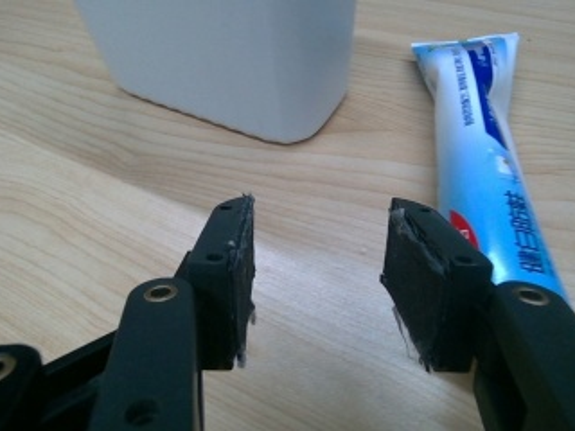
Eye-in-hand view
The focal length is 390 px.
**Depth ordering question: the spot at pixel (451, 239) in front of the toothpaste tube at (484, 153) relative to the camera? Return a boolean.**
True

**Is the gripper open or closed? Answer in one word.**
Open

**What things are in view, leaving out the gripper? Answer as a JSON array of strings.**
["blue-and-white tube", "pale grey container", "wood-grain tabletop"]

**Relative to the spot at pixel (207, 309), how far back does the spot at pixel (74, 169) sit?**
13.1 cm.

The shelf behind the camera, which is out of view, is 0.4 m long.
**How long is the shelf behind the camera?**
The shelf behind the camera is 0.4 m long.

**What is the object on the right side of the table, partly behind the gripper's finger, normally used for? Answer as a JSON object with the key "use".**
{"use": "cleaning teeth"}

